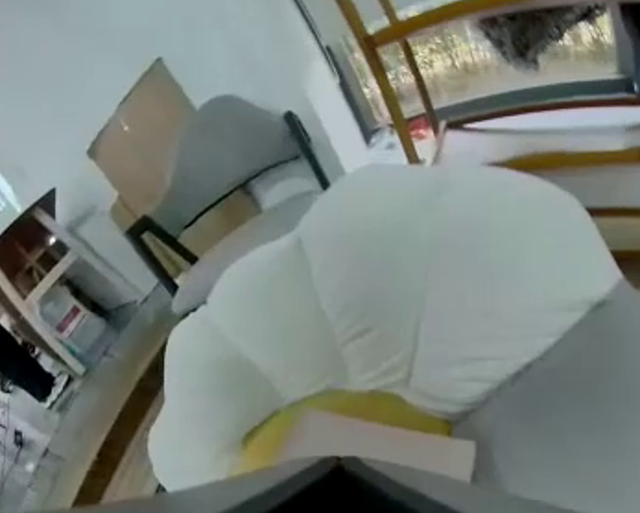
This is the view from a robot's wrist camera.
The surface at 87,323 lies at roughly 1.503 m from the camera.
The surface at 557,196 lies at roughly 0.268 m from the camera.
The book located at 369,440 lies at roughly 0.313 m from the camera.
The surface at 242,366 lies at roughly 0.505 m from the camera.
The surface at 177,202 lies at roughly 0.818 m from the camera.
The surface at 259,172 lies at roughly 0.876 m from the camera.
